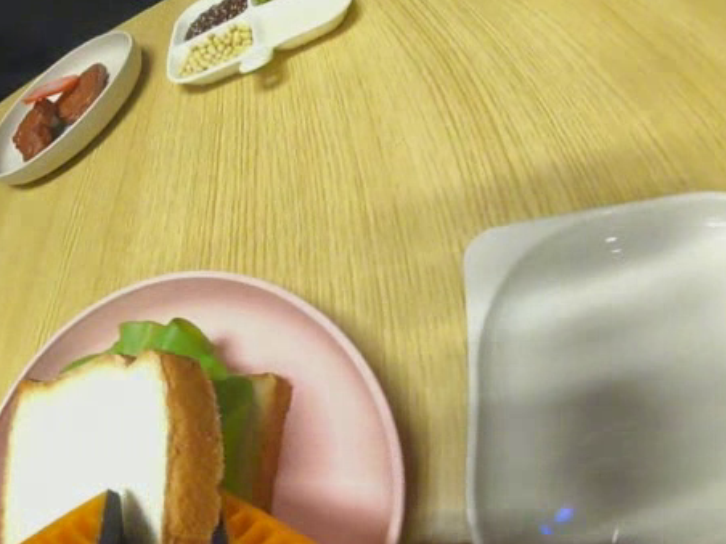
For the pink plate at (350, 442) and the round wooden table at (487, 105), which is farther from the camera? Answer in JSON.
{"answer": "round wooden table"}
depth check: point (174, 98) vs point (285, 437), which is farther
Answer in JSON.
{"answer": "point (174, 98)"}
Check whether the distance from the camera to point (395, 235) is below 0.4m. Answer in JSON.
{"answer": true}
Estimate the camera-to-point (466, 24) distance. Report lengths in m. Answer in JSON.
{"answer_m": 0.280}
